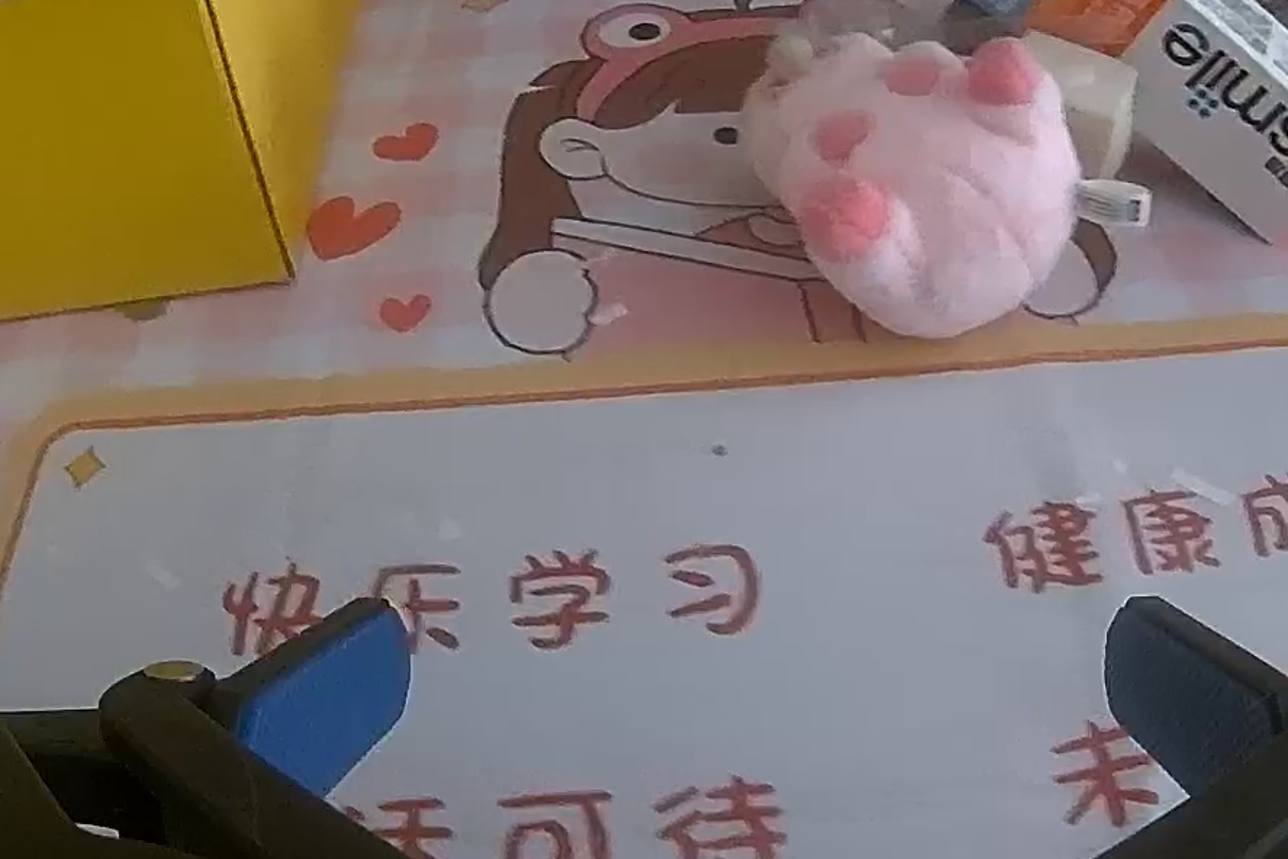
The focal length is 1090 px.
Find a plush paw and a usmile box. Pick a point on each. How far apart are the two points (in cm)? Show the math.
Plush paw: pixel (920, 183), depth ≈ 28.0 cm
Usmile box: pixel (1210, 67), depth ≈ 32.9 cm
Gap across the image ≈ 11.9 cm
Depth gap = 32.9 - 28.0 = 4.9 cm
Total distance = √(gap across the image² + depth gap²) = √(11.9² + 4.9²) = 12.9 cm
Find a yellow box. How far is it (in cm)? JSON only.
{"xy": [6, 125], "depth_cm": 26.4}
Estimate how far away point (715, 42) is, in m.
0.439
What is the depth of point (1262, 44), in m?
0.326
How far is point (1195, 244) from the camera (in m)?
0.359
